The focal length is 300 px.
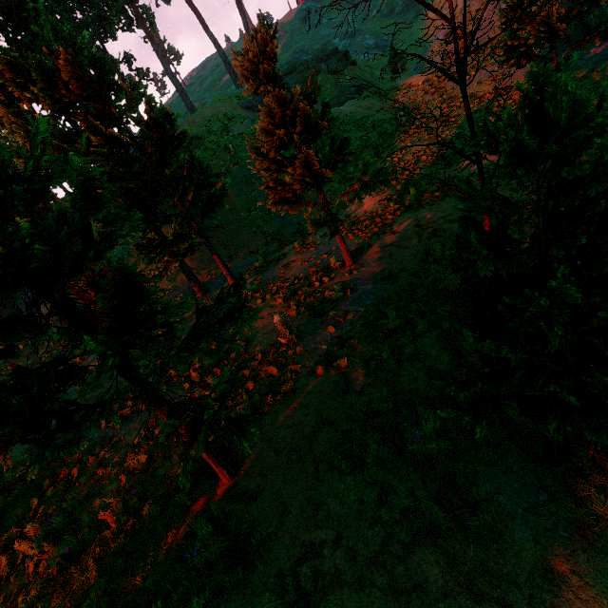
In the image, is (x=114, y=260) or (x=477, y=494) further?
(x=477, y=494)

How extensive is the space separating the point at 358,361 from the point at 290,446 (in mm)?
1855

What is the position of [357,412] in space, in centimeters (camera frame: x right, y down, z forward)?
(85, 172, 480)

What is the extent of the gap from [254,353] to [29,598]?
5098mm

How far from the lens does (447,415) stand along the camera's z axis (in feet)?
8.36

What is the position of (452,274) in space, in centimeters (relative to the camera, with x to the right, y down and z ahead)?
(117, -23, 238)

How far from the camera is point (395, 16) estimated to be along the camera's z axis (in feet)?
135

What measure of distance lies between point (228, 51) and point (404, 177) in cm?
7304

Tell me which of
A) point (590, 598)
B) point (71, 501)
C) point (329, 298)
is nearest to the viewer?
point (590, 598)

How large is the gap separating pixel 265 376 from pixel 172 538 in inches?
116

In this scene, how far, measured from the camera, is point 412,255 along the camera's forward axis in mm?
8086

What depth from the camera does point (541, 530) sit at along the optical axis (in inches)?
114

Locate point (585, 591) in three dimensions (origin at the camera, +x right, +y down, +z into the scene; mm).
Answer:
(2335, 2382, 2520)

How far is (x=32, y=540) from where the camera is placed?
504 cm

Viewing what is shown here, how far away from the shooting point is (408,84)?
20.3m

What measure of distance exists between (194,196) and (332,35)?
49.2 m

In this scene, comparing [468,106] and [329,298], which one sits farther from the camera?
[329,298]

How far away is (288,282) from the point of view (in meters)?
10.5

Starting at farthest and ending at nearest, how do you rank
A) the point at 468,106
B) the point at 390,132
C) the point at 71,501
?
the point at 390,132
the point at 71,501
the point at 468,106

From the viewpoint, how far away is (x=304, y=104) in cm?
660

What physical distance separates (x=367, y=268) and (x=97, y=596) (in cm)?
820

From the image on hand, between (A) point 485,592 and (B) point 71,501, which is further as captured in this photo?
(B) point 71,501

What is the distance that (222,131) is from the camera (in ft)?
92.6
